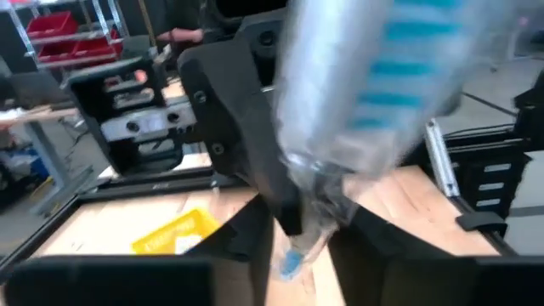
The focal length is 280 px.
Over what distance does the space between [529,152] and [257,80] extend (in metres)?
0.670

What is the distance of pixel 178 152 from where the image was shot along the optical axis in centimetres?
15.2

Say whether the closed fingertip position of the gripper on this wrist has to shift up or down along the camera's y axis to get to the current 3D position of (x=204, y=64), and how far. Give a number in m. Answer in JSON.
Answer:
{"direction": "up", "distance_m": 0.055}

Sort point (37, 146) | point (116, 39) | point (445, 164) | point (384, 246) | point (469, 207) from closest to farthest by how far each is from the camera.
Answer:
1. point (384, 246)
2. point (469, 207)
3. point (445, 164)
4. point (37, 146)
5. point (116, 39)

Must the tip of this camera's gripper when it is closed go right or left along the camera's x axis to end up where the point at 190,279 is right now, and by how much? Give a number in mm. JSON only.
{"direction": "left", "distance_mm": 21}

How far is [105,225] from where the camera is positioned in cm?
51.4

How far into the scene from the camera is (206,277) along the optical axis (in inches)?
1.38

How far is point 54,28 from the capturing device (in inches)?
154.24

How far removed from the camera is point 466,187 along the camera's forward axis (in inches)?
22.17

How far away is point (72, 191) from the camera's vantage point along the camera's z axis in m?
2.324

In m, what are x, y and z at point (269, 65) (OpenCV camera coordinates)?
(-0.002, -0.044, 0.134)

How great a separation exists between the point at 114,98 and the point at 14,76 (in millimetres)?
2487

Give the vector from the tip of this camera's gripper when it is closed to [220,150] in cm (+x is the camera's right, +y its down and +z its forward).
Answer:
(-3.5, -2.2, 2.0)

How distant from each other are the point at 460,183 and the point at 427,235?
0.792 feet

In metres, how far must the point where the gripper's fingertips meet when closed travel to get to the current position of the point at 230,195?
0.456

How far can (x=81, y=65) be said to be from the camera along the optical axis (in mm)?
3897

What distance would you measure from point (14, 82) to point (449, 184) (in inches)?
101.73

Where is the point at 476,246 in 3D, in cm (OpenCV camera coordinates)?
(27.1, 12.1, 36.5)

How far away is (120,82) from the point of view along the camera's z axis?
13.8 cm

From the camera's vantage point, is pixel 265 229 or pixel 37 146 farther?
pixel 37 146

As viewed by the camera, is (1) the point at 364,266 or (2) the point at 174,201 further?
(2) the point at 174,201

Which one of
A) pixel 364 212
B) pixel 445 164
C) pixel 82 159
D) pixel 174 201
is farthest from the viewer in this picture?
pixel 82 159

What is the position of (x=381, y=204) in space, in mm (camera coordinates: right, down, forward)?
(181, 83, 466)

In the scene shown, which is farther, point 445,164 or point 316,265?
point 445,164

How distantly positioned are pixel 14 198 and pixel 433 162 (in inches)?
121.85

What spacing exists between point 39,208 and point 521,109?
9.405 feet

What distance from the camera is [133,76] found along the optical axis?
14.0cm
